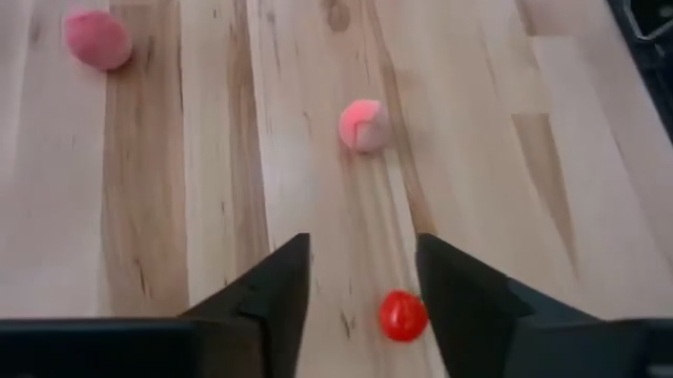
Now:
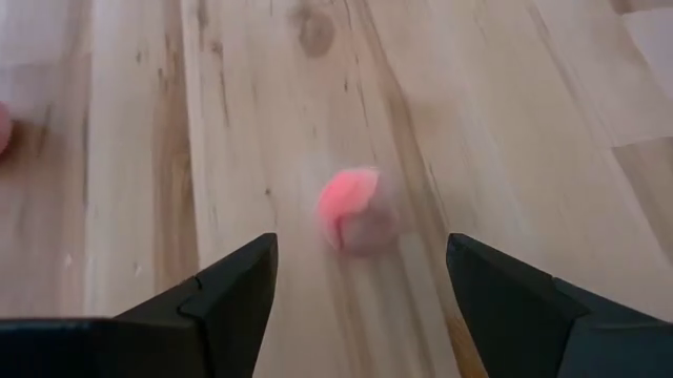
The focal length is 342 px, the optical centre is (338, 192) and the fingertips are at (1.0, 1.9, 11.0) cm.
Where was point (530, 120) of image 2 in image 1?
[467, 91]
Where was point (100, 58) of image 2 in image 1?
[186, 10]
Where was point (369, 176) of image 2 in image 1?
[374, 103]
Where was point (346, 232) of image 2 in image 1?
[359, 132]
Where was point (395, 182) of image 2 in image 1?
[383, 117]
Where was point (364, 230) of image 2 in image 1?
[369, 132]
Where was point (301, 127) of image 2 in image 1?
[327, 77]
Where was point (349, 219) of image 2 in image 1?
[361, 125]
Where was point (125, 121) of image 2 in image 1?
[207, 57]
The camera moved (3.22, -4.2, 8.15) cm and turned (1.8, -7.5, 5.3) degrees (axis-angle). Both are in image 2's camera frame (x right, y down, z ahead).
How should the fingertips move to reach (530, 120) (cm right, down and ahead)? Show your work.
Same point in image 1: (467, 91)
Lens distortion: small
With the camera's turn undone = (467, 91) rotated by (-1.8, 7.5, -5.3) degrees = (509, 83)
Parallax in y = 83 - 120 = -37 px
Pixels from centre = 83 - 192 = -109 px
Depth = (focal length · move down - pixels from centre · move ahead) / parallax = (342 · (-4.2) - (-109) · 8.15) / (-37) = (-1436.4 - (-888.35)) / (-37) = -548.05 / (-37) = 14.8 cm
Right of the camera = (x - centre x) · depth / focal length = (530 - 338) · 14.8 / 342 = 8.3 cm
Down from the camera = (y - centre y) · depth / focal length = (120 - 192) · 14.8 / 342 = -3.1 cm
From the fingertips = (right, down, depth) - fingertips = (8.3, -3.1, 14.8) - (1.0, 1.9, 11.0) = (7.3, -5.0, 3.8) cm
Between the fingers? no
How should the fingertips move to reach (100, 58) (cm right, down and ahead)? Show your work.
Same point in image 1: (186, 10)
Lens distortion: small
With the camera's turn undone = (186, 10) rotated by (-1.8, 7.5, -5.3) degrees = (224, 44)
Parallax in x = 224 - 100 = 124 px
Pixels from centre = 224 - 338 = -114 px
Depth = (focal length · move right - pixels from centre · move ahead) / parallax = (342 · 3.22 - (-114) · 8.15) / 124 = (1101.24 - (-929.1)) / 124 = 2030.34 / 124 = 16.4 cm
Right of the camera ≈ -11.6 cm
Down from the camera ≈ -6.5 cm
From the fingertips = (right, down, depth) - fingertips = (-11.6, -6.5, 16.4) - (1.0, 1.9, 11.0) = (-12.6, -8.4, 5.4) cm
Between the fingers? no
